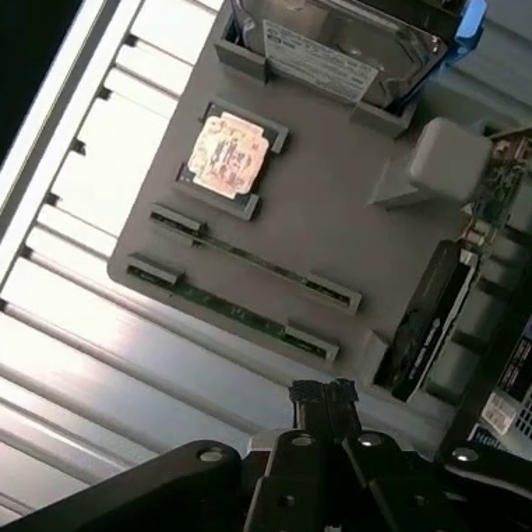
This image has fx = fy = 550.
Prompt: Which edge should a side-to-side scan start from, right or left, if the hard drive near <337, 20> is meant to come ahead of the processor chip near <225, 164>?
Response: Right.

Prompt: In image coordinates where x increases rightward, what sign, positive or negative, does the horizontal displacement from the processor chip near <225, 164> to the hard drive have?
Response: Positive.

